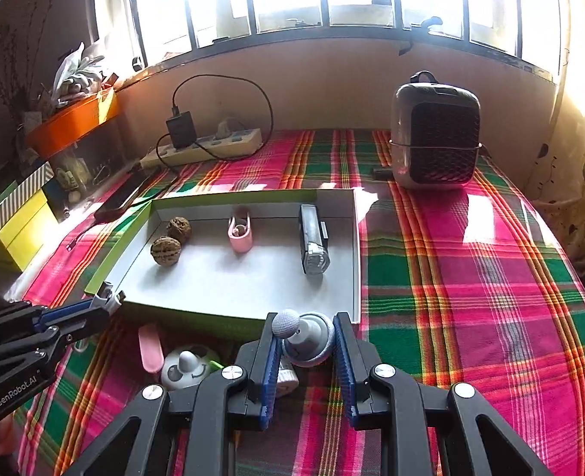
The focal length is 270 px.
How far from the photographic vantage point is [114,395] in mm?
148

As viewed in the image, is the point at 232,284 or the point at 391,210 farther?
the point at 391,210

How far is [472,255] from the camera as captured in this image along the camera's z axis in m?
0.212

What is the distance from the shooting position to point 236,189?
1.146 ft

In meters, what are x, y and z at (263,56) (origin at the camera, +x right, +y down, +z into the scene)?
(-0.062, -0.359, 0.432)

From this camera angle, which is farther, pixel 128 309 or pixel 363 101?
pixel 363 101

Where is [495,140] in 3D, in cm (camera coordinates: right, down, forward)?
(44.5, -22.7, 43.0)

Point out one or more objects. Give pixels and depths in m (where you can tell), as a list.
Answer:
- black flashlight (313,241): 0.210 m
- shallow green-edged box (349,241)
- grey portable heater (435,138): 0.248 m
- pink clip (240,236): 0.258 m

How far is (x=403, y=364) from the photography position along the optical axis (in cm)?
15.0

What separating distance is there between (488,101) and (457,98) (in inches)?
11.96

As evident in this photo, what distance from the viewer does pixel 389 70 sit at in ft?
1.330

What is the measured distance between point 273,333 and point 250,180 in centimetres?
29.3

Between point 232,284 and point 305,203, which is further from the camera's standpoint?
point 305,203

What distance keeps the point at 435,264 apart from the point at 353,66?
40.6 cm

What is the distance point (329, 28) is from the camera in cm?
37.6

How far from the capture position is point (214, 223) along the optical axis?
11.56 inches

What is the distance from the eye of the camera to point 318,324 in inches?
4.20

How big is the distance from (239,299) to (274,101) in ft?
1.429
